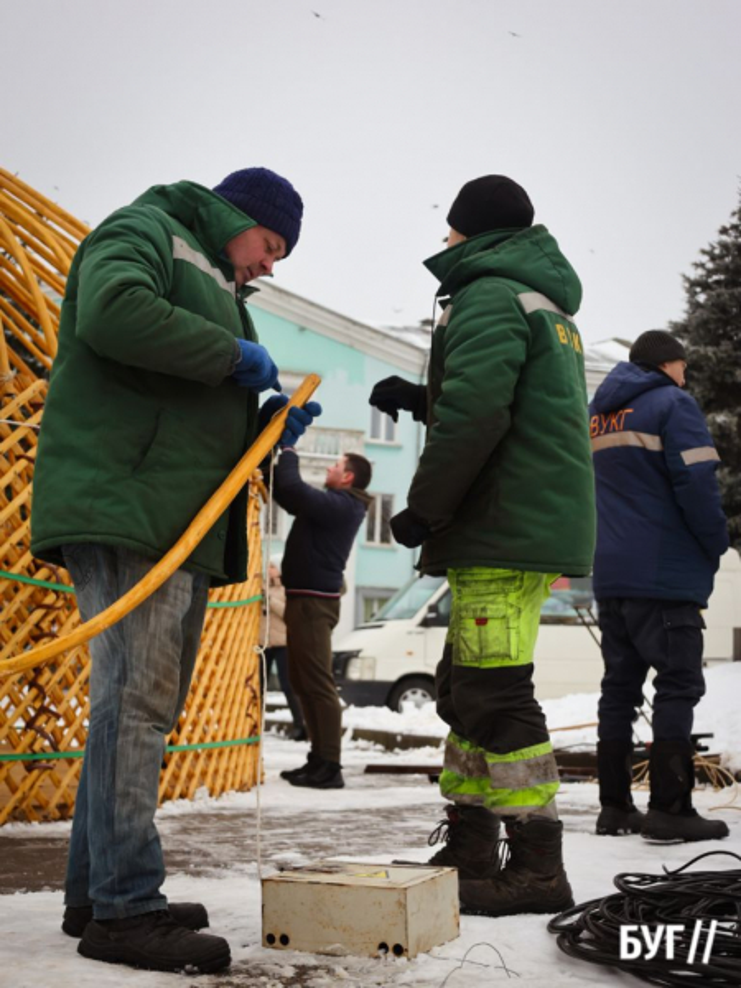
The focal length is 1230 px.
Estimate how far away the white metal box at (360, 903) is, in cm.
247.9
